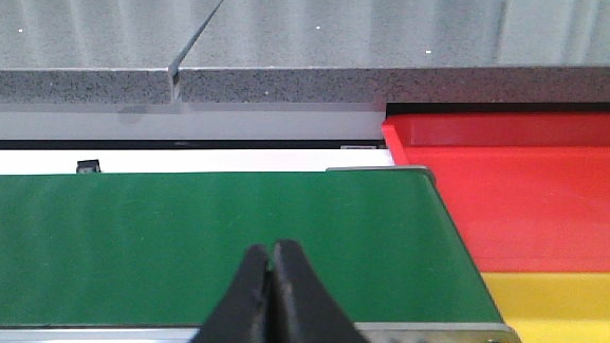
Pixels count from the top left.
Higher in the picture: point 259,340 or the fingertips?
The fingertips.

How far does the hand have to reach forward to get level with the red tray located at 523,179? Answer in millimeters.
354 millimeters.

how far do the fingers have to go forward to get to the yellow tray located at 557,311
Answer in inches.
7.0 inches.

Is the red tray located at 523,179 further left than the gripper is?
No.

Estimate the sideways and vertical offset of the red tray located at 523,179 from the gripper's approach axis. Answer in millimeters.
Right: 235 millimeters / down: 136 millimeters.

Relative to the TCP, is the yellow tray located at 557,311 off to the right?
Yes.

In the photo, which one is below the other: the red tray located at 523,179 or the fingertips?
The fingertips.

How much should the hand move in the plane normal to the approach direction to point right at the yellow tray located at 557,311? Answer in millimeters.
Right: 180 millimeters / down: 148 millimeters.

